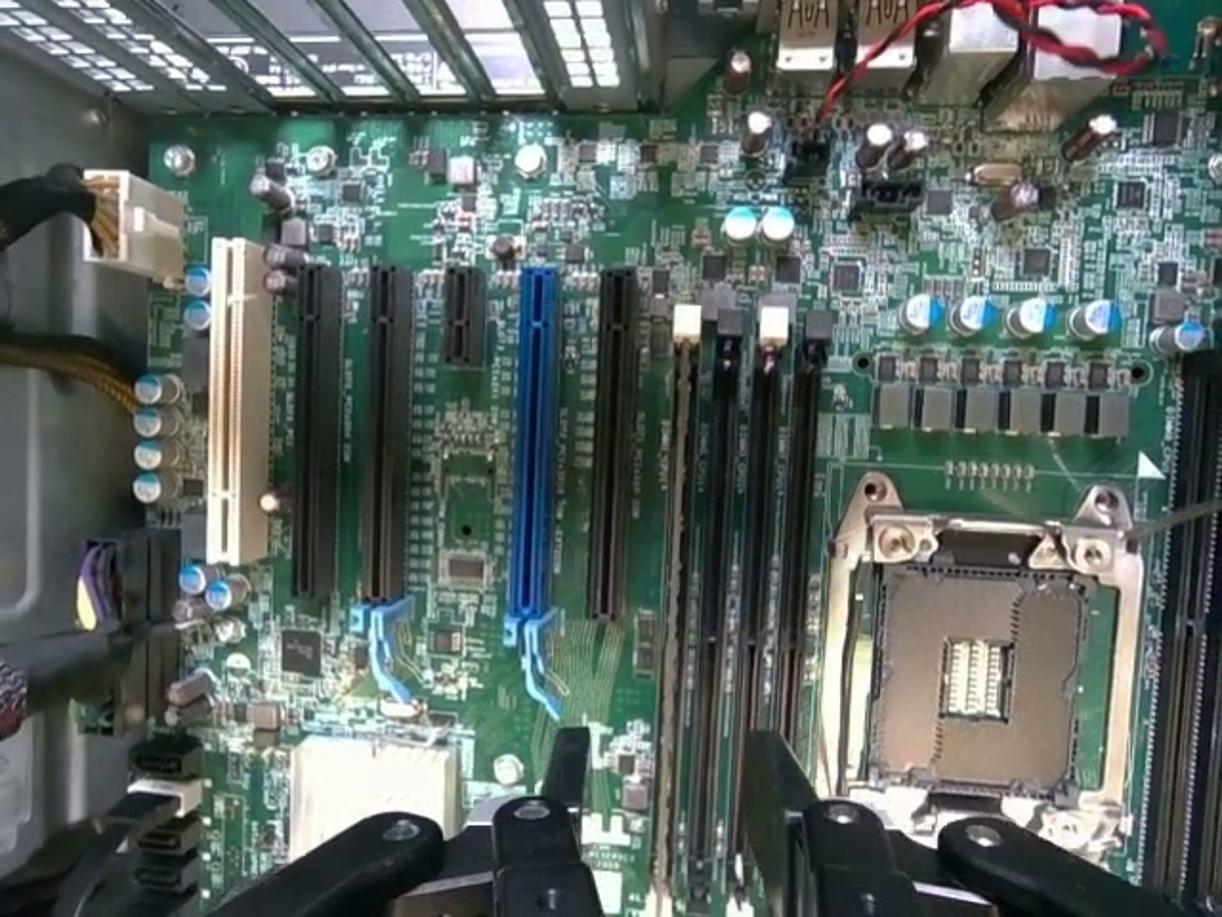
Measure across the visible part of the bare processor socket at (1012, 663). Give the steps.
Actual size ≈ 7.8 cm
Opposite edges: (826, 647), (1136, 675)
Size in the image = √((1136 − 826)² + (675 − 647)²) = 311 px
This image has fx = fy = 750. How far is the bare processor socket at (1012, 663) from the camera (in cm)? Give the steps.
Distance = focal length × actual size / size in the image = 750 × 7.8 / 311 = 18.8 cm
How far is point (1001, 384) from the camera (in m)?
0.189
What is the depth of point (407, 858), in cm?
8.5
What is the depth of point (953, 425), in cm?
18.8
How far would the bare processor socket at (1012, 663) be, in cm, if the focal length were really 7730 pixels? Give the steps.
Distance = focal length × actual size / size in the image = 7730 × 7.8 / 311 = 193.9 cm
